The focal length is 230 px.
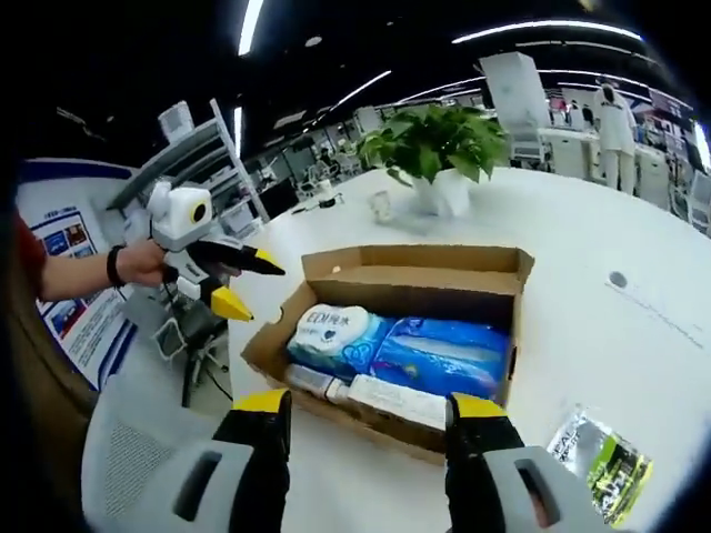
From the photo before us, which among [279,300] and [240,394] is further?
[279,300]

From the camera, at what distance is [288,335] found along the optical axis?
32.0 centimetres

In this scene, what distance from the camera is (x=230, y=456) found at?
5.0 cm

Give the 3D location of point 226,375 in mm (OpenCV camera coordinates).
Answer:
(-1099, 694, 1495)

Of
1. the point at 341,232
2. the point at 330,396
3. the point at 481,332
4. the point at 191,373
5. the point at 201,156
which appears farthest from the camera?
the point at 201,156

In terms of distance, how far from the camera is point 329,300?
34.6cm

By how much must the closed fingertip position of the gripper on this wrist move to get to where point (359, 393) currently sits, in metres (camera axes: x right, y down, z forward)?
(-0.019, 0.041, 0.070)

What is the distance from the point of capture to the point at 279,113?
4.030 meters

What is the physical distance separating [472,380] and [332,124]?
21.828ft

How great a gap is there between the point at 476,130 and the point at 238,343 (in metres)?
0.705

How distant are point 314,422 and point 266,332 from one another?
0.135 metres

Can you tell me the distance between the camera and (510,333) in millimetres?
196

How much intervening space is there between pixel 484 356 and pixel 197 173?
380.4 centimetres

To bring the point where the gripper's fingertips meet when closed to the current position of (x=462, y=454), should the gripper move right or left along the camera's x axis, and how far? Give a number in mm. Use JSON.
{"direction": "right", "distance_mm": 18}

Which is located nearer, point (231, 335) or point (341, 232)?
point (231, 335)

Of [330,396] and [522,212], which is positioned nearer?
[330,396]

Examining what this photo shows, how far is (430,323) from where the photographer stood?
0.789 ft

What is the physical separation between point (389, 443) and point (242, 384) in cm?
27.2

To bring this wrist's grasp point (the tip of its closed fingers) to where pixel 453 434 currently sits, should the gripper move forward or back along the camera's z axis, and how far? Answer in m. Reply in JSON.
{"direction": "back", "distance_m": 0.056}

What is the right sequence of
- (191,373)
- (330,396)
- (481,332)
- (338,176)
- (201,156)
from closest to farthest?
(481,332)
(330,396)
(191,373)
(201,156)
(338,176)

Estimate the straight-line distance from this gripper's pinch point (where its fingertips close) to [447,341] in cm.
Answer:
10.9

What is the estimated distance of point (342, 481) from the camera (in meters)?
0.180

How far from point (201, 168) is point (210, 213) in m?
3.386

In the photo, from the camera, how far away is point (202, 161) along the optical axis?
2201mm

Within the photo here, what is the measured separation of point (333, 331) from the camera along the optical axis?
0.898ft

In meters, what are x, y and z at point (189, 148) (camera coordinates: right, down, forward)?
(-1.658, -1.294, 1.421)

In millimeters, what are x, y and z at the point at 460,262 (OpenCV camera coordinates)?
(151, -39, 358)
